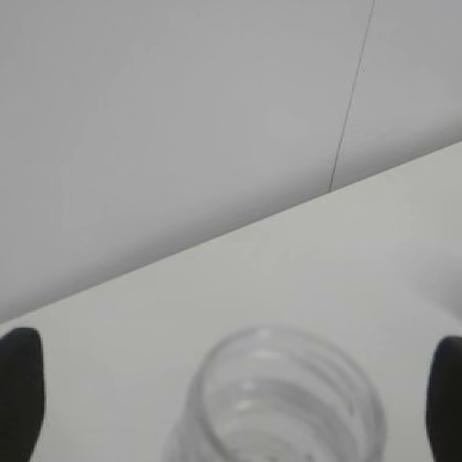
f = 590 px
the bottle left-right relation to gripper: right
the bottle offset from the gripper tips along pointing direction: 13 centimeters
